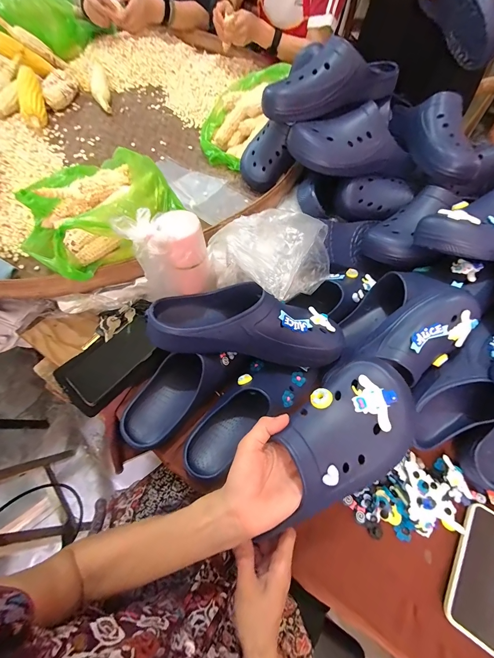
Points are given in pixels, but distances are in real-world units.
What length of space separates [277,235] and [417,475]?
434 mm

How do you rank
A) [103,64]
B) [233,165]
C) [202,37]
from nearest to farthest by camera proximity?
1. [233,165]
2. [103,64]
3. [202,37]

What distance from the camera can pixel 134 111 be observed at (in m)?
0.892

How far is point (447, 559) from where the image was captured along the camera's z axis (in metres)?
0.433

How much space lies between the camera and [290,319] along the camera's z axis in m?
0.427

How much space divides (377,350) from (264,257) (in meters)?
0.227

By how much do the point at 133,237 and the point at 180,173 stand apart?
0.518 meters

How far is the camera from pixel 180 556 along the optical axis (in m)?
0.298

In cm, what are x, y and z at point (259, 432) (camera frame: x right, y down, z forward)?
(1.3, 10.9, 30.5)

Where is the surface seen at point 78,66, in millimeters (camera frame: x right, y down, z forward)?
(-587, -915, 1002)

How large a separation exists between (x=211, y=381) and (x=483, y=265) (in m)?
0.509

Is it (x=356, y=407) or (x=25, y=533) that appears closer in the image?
(x=356, y=407)

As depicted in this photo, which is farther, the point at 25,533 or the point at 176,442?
the point at 25,533

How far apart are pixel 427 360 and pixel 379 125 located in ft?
1.585

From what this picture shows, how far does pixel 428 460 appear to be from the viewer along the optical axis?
49.5 centimetres

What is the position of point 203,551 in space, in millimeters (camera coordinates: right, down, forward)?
(-44, 224, 290)

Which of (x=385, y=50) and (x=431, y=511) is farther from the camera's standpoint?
(x=385, y=50)

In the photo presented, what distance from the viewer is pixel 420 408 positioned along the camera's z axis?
1.434 feet

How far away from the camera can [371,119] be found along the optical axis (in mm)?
581

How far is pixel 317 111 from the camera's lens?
1.946 ft

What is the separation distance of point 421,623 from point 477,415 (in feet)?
0.999

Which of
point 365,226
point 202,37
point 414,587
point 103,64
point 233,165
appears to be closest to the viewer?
point 414,587

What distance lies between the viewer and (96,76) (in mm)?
934
